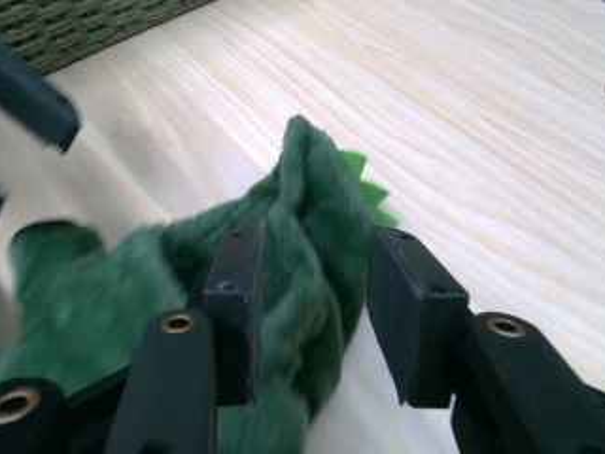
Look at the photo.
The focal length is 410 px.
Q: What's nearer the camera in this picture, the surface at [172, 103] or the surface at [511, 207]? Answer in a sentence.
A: Measured from the camera, the closer of the surface at [172, 103] and the surface at [511, 207] is the surface at [511, 207].
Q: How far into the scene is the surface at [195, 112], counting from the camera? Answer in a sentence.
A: Looking through the camera, the surface at [195, 112] is about 10.6 inches away.
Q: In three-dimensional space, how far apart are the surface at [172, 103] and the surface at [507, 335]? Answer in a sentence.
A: The 3D distance between the surface at [172, 103] and the surface at [507, 335] comes to 10.2 inches.
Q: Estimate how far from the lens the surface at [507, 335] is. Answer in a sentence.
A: The range from the camera to the surface at [507, 335] is 2.6 inches.
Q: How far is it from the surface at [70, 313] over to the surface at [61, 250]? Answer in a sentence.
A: The estimated distance from the surface at [61, 250] to the surface at [70, 313] is 1.3 inches.
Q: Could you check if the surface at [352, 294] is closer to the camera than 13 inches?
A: yep
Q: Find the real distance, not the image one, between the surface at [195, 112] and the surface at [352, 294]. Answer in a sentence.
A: The straight-line distance between the surface at [195, 112] and the surface at [352, 294] is 6.6 inches.
